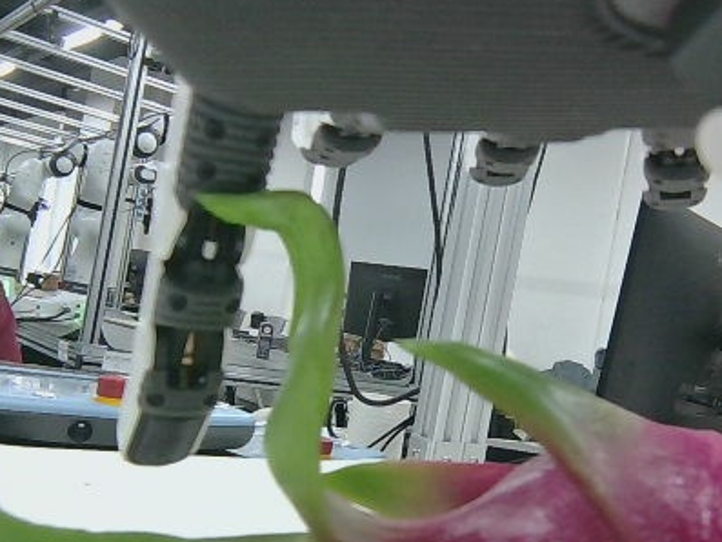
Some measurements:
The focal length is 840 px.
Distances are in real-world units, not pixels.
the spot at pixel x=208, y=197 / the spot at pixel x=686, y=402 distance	112.6 cm
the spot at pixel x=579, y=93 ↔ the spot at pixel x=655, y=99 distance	0.9 cm
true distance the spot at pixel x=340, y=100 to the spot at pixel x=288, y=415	4.8 cm
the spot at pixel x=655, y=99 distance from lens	9.5 cm
